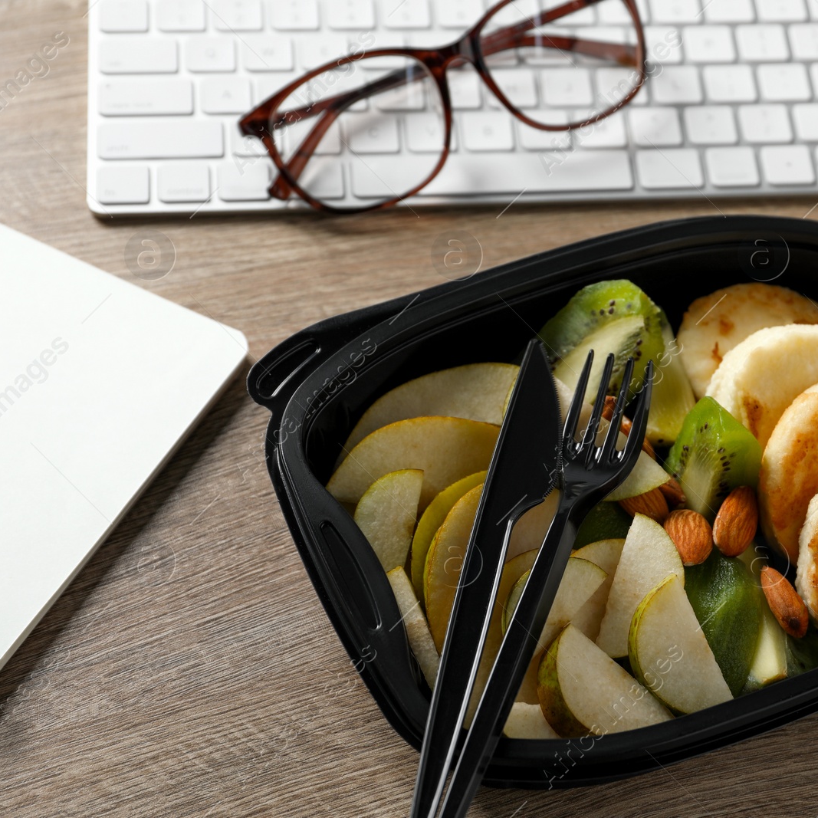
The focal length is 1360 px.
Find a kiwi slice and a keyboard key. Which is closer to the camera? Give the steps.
Kiwi slice: at (727, 613), depth ≈ 36.0 cm
Keyboard key: at (532, 174), depth ≈ 47.1 cm
Depths: 36.0 < 47.1
Closer: kiwi slice
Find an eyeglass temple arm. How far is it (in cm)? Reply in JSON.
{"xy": [328, 120], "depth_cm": 47.0}
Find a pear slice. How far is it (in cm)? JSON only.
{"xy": [442, 398], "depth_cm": 38.3}
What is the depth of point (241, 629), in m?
0.383
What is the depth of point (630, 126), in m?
0.483
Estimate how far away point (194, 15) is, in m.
0.481
